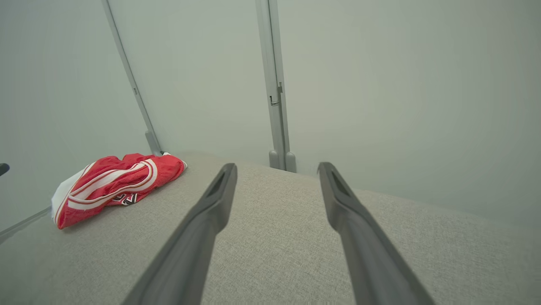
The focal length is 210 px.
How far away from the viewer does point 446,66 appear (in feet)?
1.403

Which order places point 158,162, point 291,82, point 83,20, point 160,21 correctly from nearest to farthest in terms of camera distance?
point 158,162 < point 291,82 < point 160,21 < point 83,20

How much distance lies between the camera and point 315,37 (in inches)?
21.53

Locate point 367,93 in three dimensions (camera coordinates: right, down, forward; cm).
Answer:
(25.2, -15.5, 53.7)

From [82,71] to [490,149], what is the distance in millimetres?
1546

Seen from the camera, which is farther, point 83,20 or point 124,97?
point 124,97

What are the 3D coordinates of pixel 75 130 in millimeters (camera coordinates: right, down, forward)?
(-973, -115, 1009)

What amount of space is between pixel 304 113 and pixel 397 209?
427mm

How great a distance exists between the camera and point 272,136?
0.766 m

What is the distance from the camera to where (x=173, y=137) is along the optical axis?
45.72 inches

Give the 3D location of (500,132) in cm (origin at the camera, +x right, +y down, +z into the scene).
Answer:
(48.9, -4.5, 42.2)

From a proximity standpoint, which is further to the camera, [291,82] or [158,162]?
[291,82]

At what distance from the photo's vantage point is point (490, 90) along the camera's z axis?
0.404 metres

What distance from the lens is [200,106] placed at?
920 millimetres

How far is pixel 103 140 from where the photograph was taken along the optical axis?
3.622 feet

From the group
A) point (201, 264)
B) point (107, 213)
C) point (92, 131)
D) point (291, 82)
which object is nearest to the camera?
point (201, 264)

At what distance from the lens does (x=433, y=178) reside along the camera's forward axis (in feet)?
1.755

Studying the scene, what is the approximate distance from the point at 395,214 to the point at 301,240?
142 millimetres

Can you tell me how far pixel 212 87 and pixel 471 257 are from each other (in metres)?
0.838

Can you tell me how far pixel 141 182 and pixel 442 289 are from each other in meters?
0.445

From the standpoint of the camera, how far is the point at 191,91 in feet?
2.972

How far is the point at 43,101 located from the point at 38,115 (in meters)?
0.068
